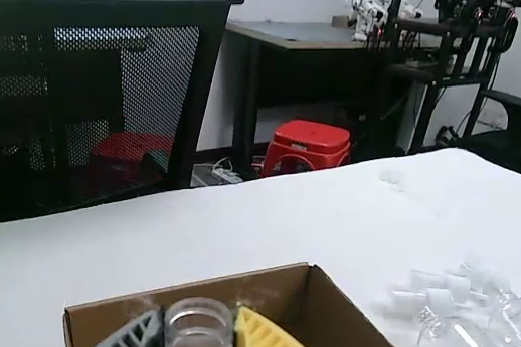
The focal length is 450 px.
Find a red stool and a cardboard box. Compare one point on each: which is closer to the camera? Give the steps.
Red stool: pixel (316, 144), depth ≈ 185.9 cm
Cardboard box: pixel (296, 295), depth ≈ 29.2 cm
Depths: 29.2 < 185.9
Closer: cardboard box
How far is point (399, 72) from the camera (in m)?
2.033
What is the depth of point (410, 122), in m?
2.687
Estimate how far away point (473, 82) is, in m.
1.939
